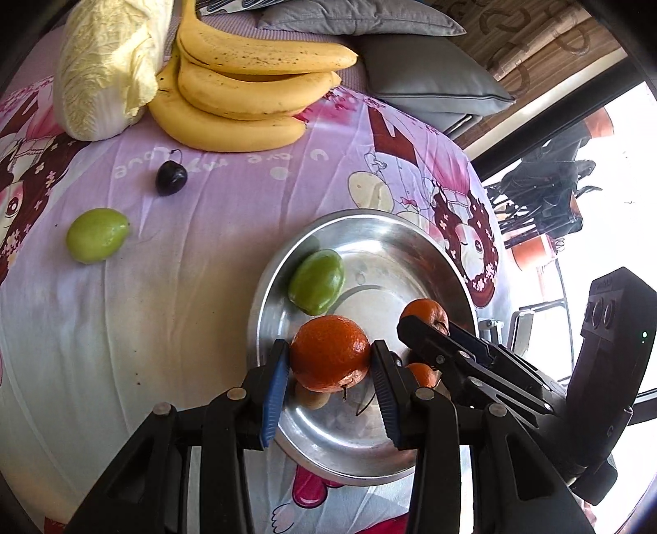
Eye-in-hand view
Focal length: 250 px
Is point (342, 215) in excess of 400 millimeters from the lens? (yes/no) No
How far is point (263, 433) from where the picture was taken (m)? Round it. That's 0.07 meters.
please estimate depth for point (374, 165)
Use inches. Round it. That's 11 inches.
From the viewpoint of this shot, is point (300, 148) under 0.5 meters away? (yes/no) Yes
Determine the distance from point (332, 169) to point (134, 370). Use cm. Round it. About 26 centimeters.
